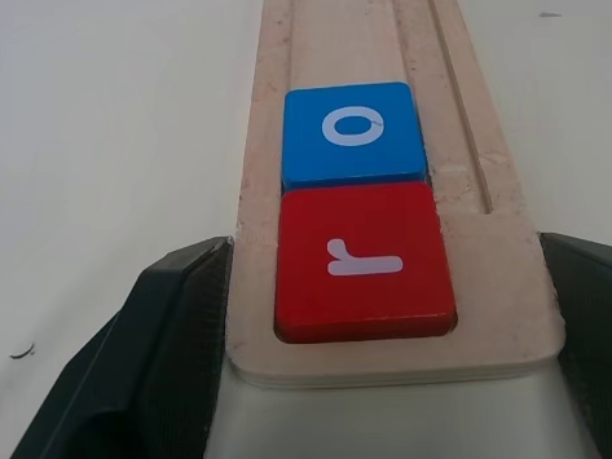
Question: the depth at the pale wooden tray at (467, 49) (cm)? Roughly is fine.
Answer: about 13 centimetres

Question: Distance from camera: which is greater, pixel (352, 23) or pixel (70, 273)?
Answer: pixel (352, 23)

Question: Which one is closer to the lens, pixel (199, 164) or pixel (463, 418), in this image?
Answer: pixel (463, 418)

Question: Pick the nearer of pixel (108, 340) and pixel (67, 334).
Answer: pixel (108, 340)

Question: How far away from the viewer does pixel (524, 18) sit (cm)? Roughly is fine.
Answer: about 15 centimetres

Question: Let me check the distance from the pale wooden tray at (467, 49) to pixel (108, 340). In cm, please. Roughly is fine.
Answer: about 11 centimetres

